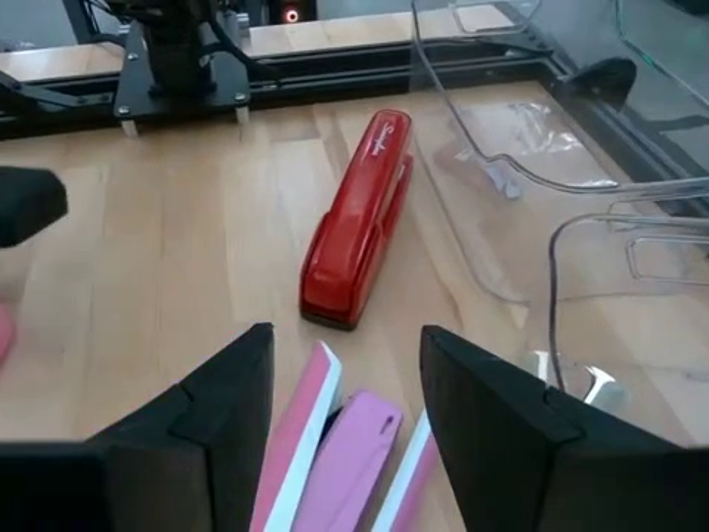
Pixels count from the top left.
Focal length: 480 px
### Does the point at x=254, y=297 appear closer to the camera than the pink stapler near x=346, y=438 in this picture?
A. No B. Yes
A. No

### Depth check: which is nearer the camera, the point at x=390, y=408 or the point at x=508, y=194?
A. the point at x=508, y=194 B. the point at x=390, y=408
B. the point at x=390, y=408

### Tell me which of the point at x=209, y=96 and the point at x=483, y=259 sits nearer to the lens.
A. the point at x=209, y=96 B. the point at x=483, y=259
B. the point at x=483, y=259

